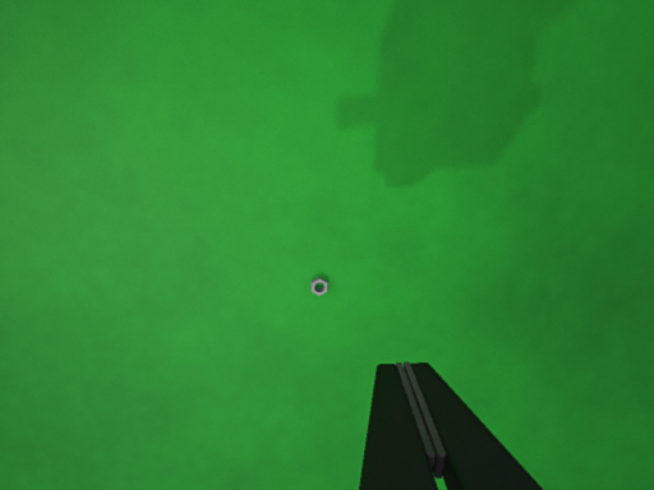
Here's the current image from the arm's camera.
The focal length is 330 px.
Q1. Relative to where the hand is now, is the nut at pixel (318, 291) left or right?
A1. Left

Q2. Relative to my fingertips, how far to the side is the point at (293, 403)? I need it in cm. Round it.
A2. 5 centimetres to the left

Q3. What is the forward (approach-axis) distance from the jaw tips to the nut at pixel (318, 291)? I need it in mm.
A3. 95 millimetres

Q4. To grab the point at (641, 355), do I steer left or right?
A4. Right

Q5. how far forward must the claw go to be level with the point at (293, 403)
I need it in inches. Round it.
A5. 3 inches

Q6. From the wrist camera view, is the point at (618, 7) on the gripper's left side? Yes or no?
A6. No

